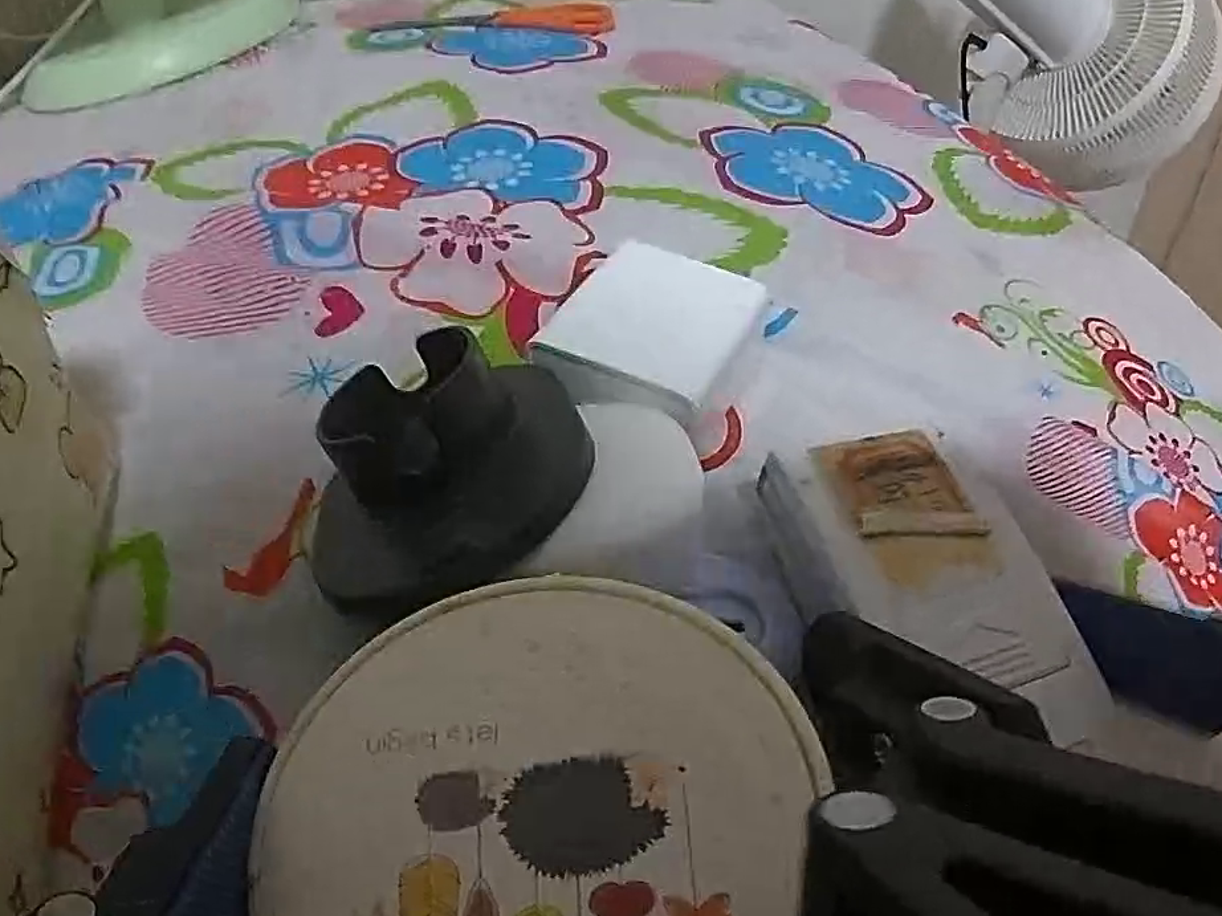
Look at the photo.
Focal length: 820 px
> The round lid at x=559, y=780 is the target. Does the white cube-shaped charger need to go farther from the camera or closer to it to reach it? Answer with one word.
closer
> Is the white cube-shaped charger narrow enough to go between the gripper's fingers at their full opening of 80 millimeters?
yes
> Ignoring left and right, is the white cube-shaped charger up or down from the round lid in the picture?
up
